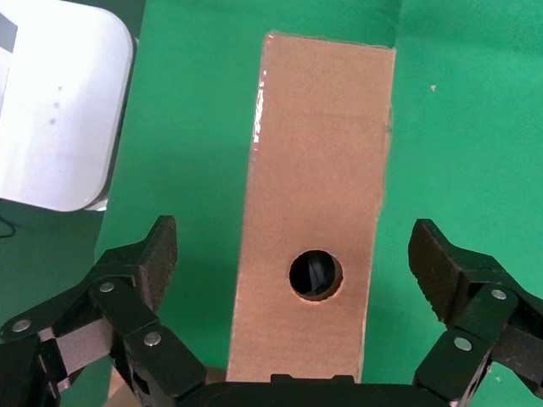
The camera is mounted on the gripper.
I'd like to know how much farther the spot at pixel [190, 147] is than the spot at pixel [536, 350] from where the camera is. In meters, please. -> 0.29 metres
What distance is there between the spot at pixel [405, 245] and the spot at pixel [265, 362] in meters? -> 0.26 metres
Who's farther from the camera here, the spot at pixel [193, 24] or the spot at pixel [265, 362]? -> The spot at pixel [193, 24]
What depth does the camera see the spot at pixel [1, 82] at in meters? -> 0.41 metres
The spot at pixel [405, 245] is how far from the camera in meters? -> 0.36 metres
